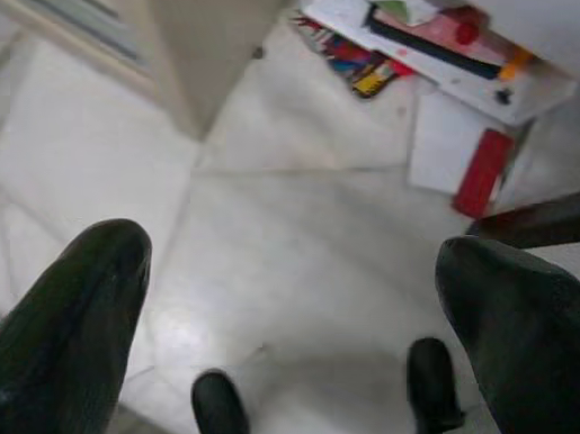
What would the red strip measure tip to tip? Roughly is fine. 13 cm.
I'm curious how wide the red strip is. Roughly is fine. 4 cm.
